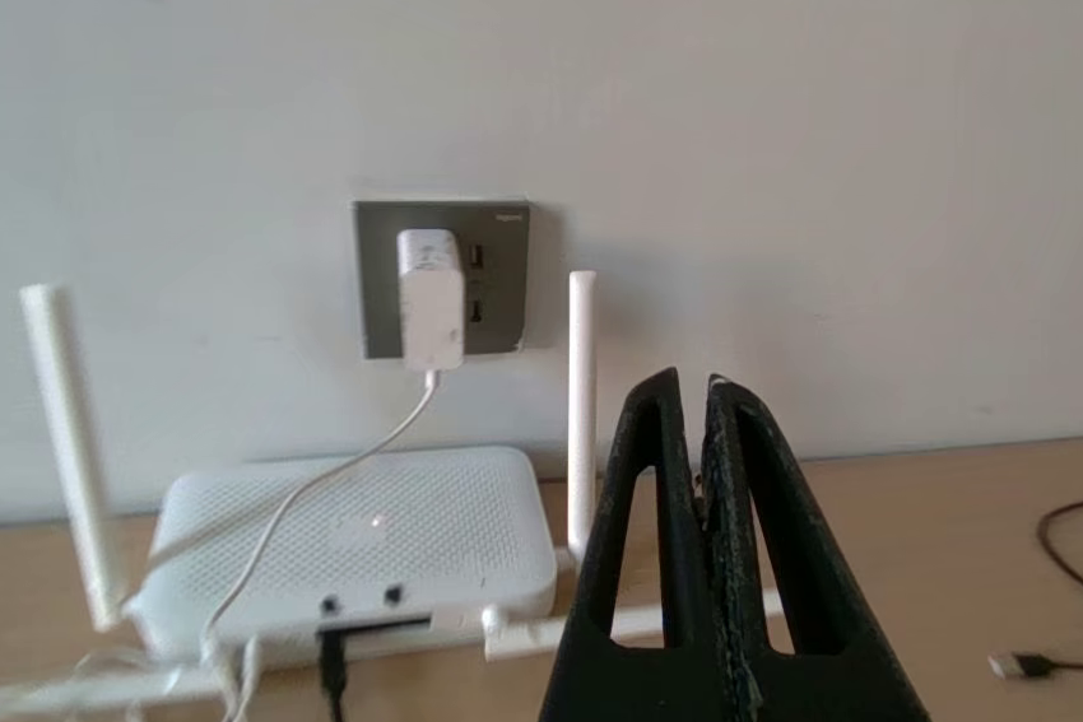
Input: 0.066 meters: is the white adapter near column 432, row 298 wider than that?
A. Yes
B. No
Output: B.
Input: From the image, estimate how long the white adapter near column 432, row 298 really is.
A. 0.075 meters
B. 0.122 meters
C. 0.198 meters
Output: A.
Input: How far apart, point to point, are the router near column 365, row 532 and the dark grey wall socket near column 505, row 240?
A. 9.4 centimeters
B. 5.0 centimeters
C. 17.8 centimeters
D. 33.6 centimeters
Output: C.
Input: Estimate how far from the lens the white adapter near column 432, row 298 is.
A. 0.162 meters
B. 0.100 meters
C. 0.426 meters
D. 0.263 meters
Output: C.
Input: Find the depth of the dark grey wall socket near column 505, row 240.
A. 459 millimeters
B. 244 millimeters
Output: A.
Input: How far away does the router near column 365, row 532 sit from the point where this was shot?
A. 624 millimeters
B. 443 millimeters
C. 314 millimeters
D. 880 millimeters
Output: B.
